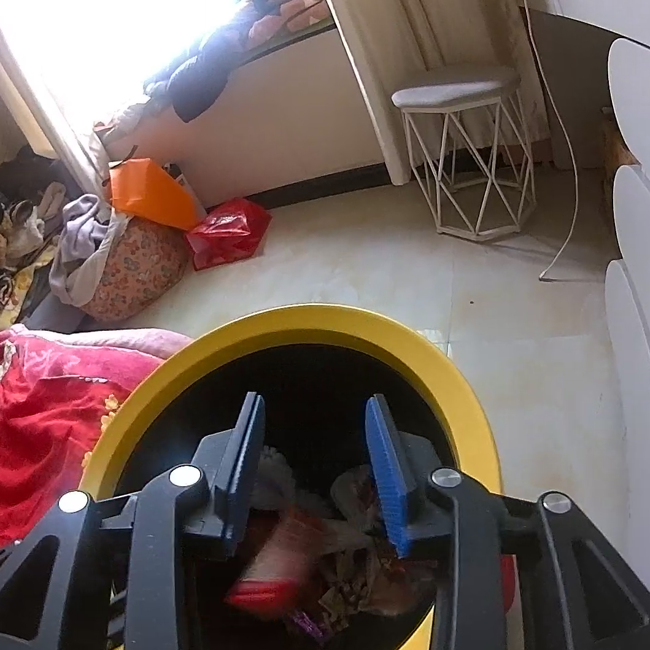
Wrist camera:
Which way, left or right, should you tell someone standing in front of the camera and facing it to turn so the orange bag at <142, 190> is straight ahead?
right
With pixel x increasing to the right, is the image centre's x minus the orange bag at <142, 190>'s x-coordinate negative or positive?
positive
